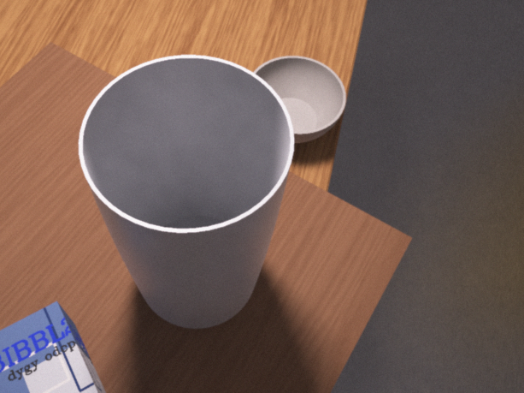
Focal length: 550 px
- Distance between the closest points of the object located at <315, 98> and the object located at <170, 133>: 3.3 inches
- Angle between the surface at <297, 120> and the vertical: 90°
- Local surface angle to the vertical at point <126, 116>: 1°
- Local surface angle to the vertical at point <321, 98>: 35°
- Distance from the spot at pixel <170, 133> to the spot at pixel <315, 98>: 8.4 inches
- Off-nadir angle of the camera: 29°
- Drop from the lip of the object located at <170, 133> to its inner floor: 7.4 inches
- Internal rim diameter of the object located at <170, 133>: 4.4 inches
